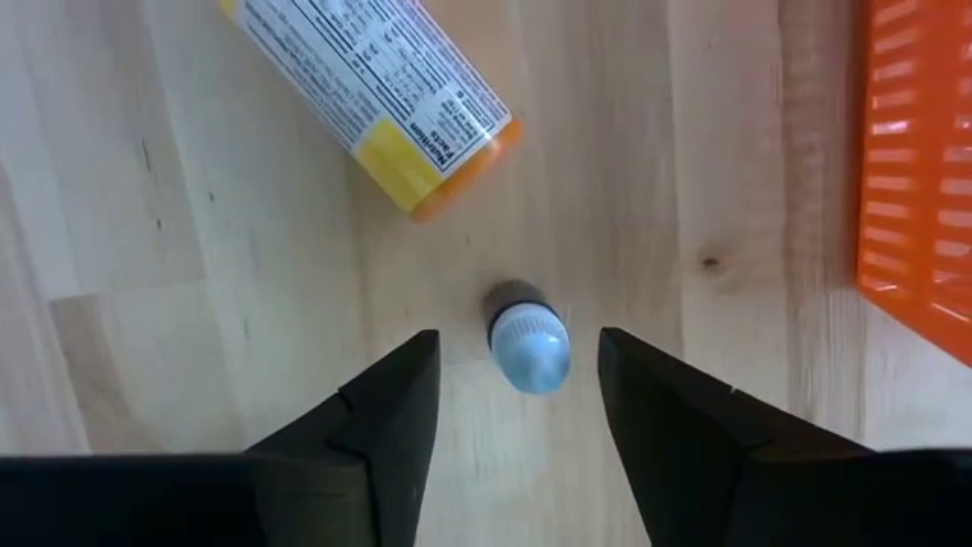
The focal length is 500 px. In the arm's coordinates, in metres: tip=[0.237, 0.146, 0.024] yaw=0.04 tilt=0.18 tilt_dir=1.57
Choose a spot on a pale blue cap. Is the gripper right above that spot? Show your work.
Pale blue cap: at (529, 342)
Going straight down, the gripper lands at: (530, 354)
Gap right in the picture ≈ -0.001 m
Gap up in the picture ≈ 0.003 m
Picture right, in the arm's axes = (cos(yaw), sin(yaw)) = (cos(0.04), sin(0.04)) = (0.999, 0.040)
Picture up, in the arm's axes = (-sin(yaw), cos(yaw)) = (-0.040, 0.999)
Move = gap right × picture right + gap up × picture up = -0.001 × (0.999, 0.040) + 0.003 × (-0.040, 0.999) = (-0.001, 0.003) m
Target = tip + move = (0.237, 0.146) + (-0.001, 0.003) = (0.236, 0.149) m
Length of the move = √((-0.001)² + 0.003²) = 0.003 m
Lined up (within 0.02 m)? 0.003 < 0.02, so yes
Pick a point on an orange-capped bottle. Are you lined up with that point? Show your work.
Orange-capped bottle: at (372, 91)
Going straight down, the gripper lands at: (530, 354)
Gap right in the picture ≈ -0.033 m
Gap up in the picture ≈ 0.054 m
Picture right, in the arm's axes = (cos(yaw), sin(yaw)) = (cos(0.04), sin(0.04)) = (0.999, 0.040)
Picture up, in the arm's axes = (-sin(yaw), cos(yaw)) = (-0.040, 0.999)
Move = gap right × picture right + gap up × picture up = -0.033 × (0.999, 0.040) + 0.054 × (-0.040, 0.999) = (-0.035, 0.053) m
Target = tip + move = (0.237, 0.146) + (-0.035, 0.053) = (0.202, 0.199) m
Length of the move = √((-0.035)² + 0.053²) = 0.064 m
Lined up (within 0.02 m)? 0.064 ≥ 0.02, so no
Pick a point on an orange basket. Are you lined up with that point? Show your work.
Orange basket: at (919, 181)
Going straight down, the gripper lands at: (530, 354)
Gap right in the picture ≈ 0.093 m
Gap up in the picture ≈ 0.038 m
Picture right, in the arm's axes = (cos(yaw), sin(yaw)) = (cos(0.04), sin(0.04)) = (0.999, 0.040)
Picture up, in the arm's axes = (-sin(yaw), cos(yaw)) = (-0.040, 0.999)
Move = gap right × picture right + gap up × picture up = 0.093 × (0.999, 0.040) + 0.038 × (-0.040, 0.999) = (0.091, 0.042) m
Target = tip + move = (0.237, 0.146) + (0.091, 0.042) = (0.328, 0.188) m
Length of the move = √(0.091² + 0.042²) = 0.100 m
Lined up (within 0.02 m)? 0.100 ≥ 0.02, so no
